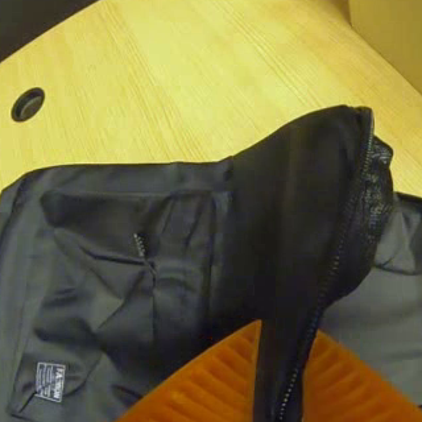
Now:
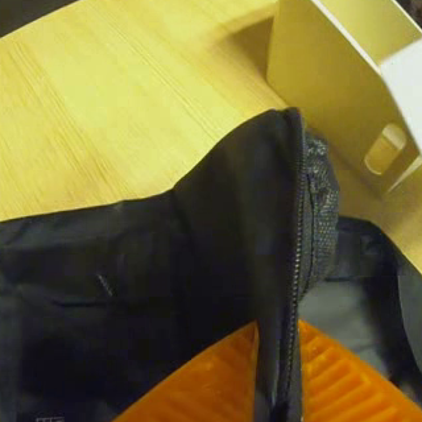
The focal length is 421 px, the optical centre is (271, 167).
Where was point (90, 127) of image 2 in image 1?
[165, 76]
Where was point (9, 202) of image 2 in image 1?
[79, 149]
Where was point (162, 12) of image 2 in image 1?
out of view
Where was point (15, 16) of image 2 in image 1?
out of view
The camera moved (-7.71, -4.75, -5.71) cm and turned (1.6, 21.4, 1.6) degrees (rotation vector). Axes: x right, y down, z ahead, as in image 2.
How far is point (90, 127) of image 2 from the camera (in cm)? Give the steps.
Match in image 1: (165, 76)
Lens distortion: too large to triangulate
Depth by eye ≈ 43.6 cm
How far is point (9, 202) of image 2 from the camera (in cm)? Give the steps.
Match in image 1: (79, 149)
Lens distortion: too large to triangulate
Depth by eye ≈ 37.8 cm
